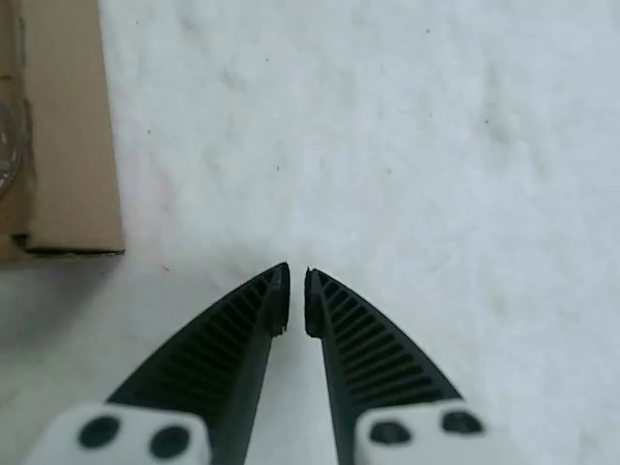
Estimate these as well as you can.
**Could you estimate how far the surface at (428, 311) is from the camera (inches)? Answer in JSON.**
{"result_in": 6.3}

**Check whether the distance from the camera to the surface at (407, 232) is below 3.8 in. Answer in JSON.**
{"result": false}

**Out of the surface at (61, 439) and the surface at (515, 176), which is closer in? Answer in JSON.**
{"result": "surface at (61, 439)"}

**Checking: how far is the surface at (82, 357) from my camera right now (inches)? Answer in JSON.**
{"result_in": 6.1}

